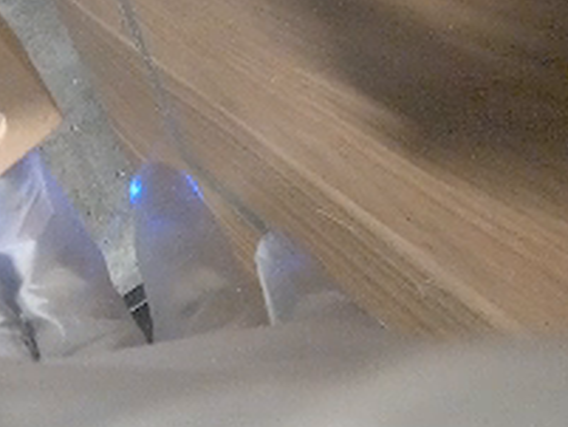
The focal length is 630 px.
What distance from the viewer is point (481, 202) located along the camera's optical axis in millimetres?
225

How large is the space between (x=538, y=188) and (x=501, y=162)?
0.040ft

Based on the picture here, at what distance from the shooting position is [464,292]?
0.866ft

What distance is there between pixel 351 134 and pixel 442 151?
0.048 m

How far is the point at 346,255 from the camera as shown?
13.36 inches

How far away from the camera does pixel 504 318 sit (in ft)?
0.823

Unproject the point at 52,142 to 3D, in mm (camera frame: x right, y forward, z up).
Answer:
(-256, 674, 75)

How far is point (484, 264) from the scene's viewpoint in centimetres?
24.2

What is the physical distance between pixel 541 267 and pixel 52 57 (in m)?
0.544

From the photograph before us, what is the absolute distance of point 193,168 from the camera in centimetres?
48.9

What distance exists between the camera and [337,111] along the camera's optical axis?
0.267 m

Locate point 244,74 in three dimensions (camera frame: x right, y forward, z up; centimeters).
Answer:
(-2.2, 32.0, 6.0)

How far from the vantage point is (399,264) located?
294mm

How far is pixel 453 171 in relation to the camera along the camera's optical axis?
0.747 feet

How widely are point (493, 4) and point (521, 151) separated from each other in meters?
0.039

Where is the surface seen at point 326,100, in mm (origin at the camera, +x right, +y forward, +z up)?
(13, 269, 39)
